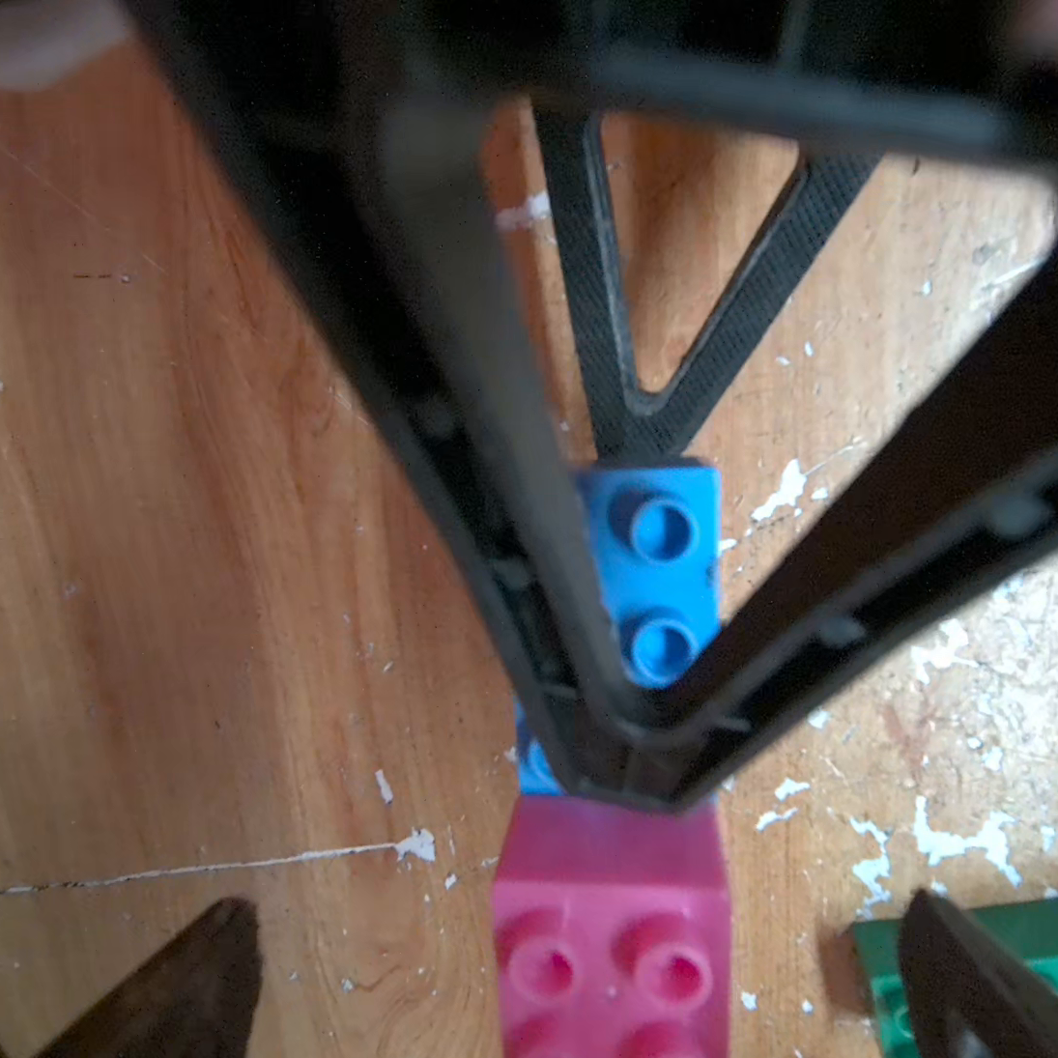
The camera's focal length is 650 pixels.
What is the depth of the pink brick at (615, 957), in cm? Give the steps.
Real size ~ 3.0 cm
Endpoints: (496, 953), (728, 961)
Size in pixels = sqrt((728 - 496)**2 + (961 - 953)**2) = 232 px
Distance from the camera = focal length * real size / size in pixels = 650 * 3.0 / 232 = 8.4 cm
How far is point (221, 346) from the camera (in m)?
0.176
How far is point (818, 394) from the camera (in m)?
0.160
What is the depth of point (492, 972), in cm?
20.5
